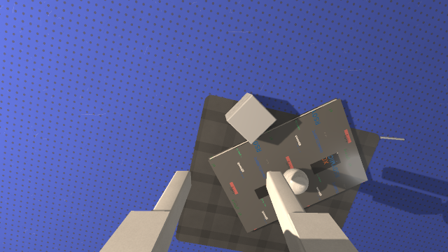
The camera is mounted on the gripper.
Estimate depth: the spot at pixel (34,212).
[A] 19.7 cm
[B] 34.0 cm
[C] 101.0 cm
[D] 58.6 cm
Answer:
B
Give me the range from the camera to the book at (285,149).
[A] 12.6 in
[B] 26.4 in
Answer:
A
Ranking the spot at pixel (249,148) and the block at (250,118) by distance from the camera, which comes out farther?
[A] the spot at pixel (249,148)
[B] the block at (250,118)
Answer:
A
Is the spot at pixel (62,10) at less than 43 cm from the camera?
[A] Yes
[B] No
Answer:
A
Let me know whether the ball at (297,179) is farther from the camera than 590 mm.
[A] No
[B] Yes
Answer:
A
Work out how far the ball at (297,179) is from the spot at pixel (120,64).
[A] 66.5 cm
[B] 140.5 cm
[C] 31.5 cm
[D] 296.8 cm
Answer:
C
